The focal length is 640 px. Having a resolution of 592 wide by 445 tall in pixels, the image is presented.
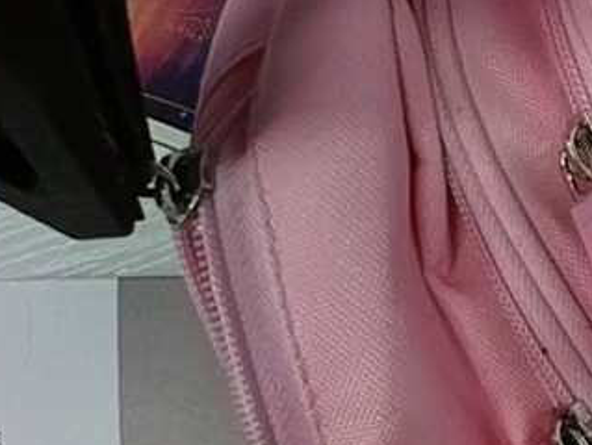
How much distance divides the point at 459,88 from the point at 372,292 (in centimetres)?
3.9

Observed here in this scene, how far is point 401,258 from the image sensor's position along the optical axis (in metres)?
0.104

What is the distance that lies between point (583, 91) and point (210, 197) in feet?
0.211

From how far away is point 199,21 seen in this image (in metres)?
0.211

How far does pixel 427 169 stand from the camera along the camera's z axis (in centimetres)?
10.8

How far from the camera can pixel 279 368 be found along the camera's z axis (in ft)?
0.331

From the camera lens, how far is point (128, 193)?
96mm

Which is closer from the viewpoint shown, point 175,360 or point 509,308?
point 509,308

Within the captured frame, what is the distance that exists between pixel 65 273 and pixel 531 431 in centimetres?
17.3

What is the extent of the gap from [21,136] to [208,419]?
0.113m

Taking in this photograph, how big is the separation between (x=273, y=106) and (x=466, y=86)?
34 mm

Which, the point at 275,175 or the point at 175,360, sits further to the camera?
the point at 175,360

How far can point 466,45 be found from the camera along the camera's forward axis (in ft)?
0.357

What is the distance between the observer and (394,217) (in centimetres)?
10.5

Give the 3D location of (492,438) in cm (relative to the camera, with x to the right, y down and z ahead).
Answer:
(3.3, 3.8, 10.3)

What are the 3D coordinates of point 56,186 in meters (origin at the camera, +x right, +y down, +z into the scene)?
(-0.034, -0.005, 0.088)

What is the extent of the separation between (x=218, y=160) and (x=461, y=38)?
0.160 feet

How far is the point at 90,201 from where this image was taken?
91 mm

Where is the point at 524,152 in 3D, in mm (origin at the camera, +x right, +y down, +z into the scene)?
(39, -12, 104)

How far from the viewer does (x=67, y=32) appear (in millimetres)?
69
